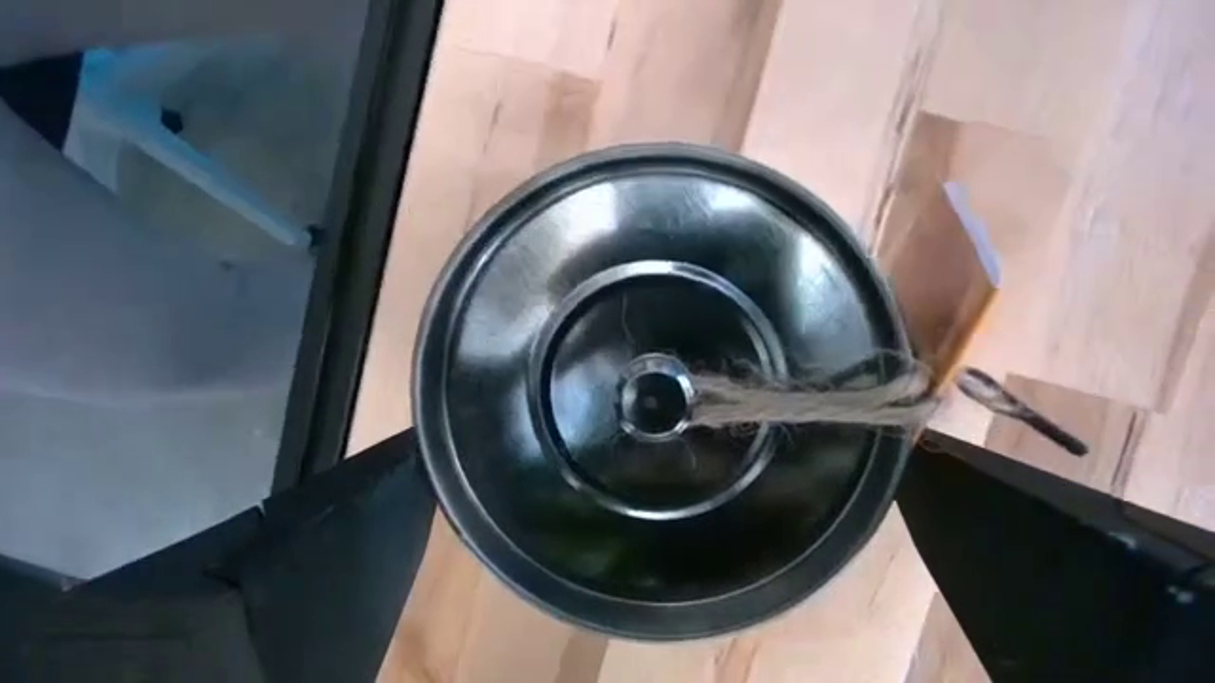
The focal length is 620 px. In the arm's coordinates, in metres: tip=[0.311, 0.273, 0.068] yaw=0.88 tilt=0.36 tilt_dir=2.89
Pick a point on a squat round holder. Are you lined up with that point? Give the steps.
Squat round holder: at (654, 387)
Spot straight below the gripper: (678, 444)
Gap right in the picture: about -0.003 m
Gap up in the picture: about 0.012 m
Picture right, in the arm's axes = (cos(yaw), sin(yaw)) = (cos(0.88), sin(0.88)) = (0.637, 0.771)
Picture up, in the arm's axes = (-sin(yaw), cos(yaw)) = (-0.771, 0.637)
Move = gap right * picture right + gap up * picture up = -0.003 * (0.637, 0.771) + 0.012 * (-0.771, 0.637) = (-0.011, 0.005) m
Goal = tip + move = (0.311, 0.273) + (-0.011, 0.005) = (0.300, 0.278) m
Length of the move = sqrt((-0.011)^2 + 0.005^2) = 0.012 m
Lined up (within 0.02 m)? 0.012 < 0.02, so yes
